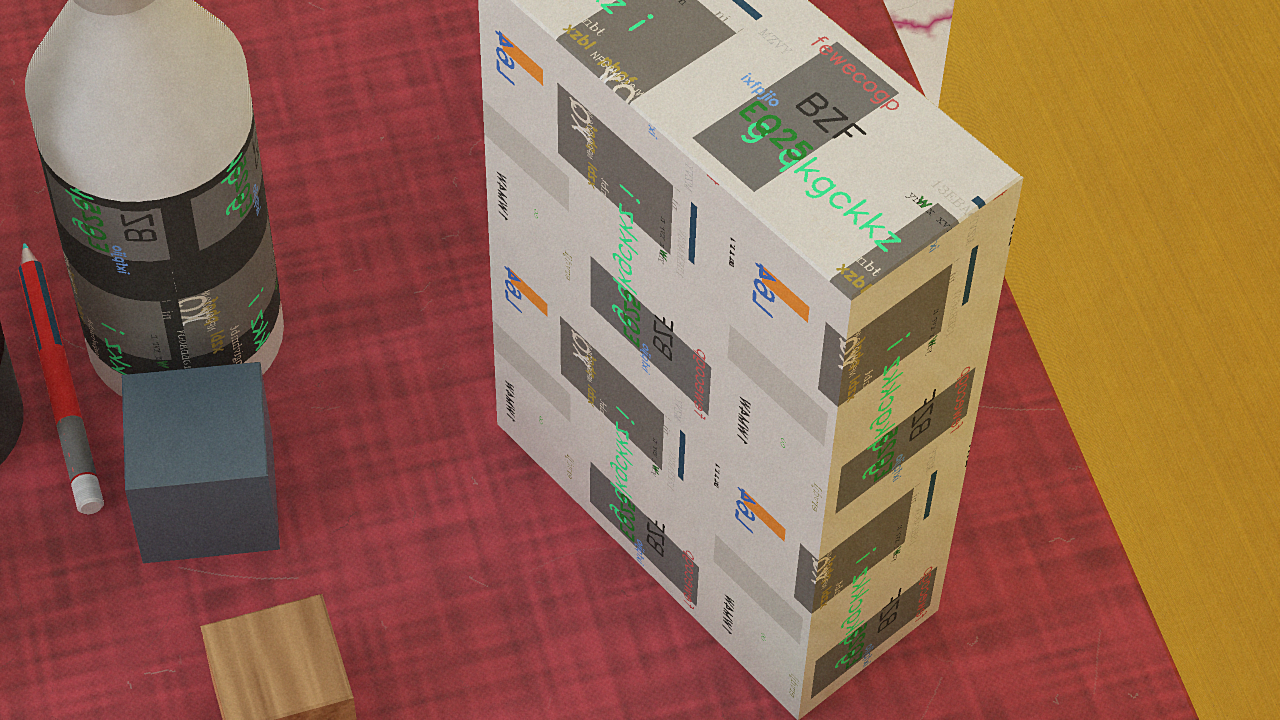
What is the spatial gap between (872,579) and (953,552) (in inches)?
3.20

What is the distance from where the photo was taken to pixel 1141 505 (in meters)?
1.55

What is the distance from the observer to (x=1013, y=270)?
168.9 cm

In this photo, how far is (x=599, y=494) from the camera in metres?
0.91

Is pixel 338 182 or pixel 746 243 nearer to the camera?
pixel 746 243

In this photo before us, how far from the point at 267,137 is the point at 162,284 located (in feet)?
0.46

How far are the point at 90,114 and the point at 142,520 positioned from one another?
136mm

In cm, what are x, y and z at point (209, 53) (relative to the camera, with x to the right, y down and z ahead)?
(-13.0, -9.2, 85.1)

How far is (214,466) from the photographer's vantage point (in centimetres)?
88.6

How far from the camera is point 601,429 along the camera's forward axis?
88.1cm

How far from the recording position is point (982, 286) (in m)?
0.76

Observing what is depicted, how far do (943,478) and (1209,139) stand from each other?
561 millimetres

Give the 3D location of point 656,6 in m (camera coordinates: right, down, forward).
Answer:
(0.004, -0.096, 0.765)

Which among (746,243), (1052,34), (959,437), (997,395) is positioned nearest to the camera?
(746,243)

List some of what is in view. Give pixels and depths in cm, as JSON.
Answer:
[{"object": "cube", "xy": [199, 462], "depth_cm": 88.7}]

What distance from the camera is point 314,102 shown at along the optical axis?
103.3cm

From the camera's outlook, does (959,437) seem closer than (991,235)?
No

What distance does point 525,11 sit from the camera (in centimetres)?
76.3
